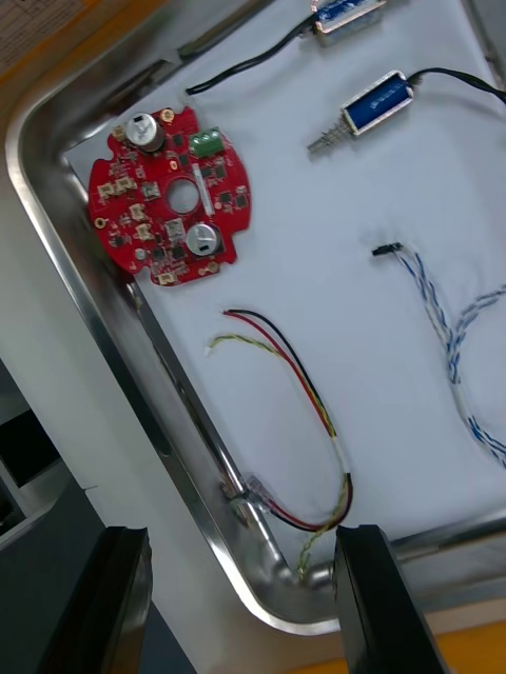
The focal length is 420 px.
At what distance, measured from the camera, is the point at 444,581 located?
228 millimetres

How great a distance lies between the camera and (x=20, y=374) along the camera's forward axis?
285 mm

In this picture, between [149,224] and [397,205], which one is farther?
[149,224]

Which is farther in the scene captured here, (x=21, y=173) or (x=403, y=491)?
(x=403, y=491)

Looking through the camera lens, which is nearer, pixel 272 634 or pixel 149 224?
pixel 149 224

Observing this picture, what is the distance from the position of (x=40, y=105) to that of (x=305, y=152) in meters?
0.14

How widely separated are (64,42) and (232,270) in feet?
0.48

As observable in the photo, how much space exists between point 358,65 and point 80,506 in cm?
32.6

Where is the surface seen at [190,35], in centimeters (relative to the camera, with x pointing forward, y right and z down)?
(20.5, -2.7, -15.1)

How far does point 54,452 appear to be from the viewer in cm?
29.4

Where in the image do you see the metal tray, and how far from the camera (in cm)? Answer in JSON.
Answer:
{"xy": [63, 243], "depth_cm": 22.5}

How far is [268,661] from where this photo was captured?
11.66 inches

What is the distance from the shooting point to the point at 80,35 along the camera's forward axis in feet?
0.69

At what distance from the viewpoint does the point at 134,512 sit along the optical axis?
0.29 metres

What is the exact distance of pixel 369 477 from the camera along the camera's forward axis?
0.25 meters

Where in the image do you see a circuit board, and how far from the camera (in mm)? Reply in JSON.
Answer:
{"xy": [170, 195], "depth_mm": 231}

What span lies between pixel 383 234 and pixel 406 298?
3.6 cm

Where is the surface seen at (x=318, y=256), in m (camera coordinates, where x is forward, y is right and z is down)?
(0.224, 0.040, -0.043)

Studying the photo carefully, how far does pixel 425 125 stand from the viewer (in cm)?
20.0
